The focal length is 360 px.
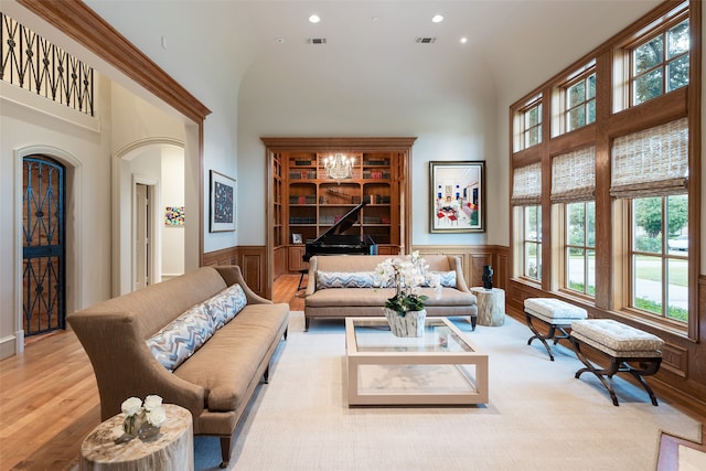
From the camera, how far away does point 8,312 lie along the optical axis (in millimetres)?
3613

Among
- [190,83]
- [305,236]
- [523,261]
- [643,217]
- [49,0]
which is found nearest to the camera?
[49,0]

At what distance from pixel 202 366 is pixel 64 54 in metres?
4.84

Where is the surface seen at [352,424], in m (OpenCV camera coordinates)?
(0.00, 1.24, 2.37)

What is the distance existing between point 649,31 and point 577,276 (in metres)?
2.55

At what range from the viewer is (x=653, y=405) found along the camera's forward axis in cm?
259

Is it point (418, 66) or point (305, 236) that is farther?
point (305, 236)

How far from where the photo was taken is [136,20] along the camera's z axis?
2.99 metres

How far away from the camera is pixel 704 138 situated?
264 centimetres

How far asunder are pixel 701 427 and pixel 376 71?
567cm

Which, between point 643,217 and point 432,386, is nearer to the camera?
point 432,386

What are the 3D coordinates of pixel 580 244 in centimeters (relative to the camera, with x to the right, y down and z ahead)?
(267, 10, 422)

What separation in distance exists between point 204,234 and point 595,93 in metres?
4.80

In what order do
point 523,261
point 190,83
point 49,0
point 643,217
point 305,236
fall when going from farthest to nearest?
1. point 305,236
2. point 523,261
3. point 190,83
4. point 643,217
5. point 49,0

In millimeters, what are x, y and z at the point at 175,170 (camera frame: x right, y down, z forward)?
(-3764, -1384, 7645)

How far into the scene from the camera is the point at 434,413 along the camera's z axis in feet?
8.21

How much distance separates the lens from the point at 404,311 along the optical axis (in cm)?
304

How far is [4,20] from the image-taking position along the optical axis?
3.87 metres

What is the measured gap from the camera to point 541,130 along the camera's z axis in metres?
4.96

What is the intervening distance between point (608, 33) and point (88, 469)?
16.7 feet

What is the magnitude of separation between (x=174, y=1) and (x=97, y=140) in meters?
2.42

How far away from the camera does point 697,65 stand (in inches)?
105

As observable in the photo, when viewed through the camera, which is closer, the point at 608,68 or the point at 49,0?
the point at 49,0
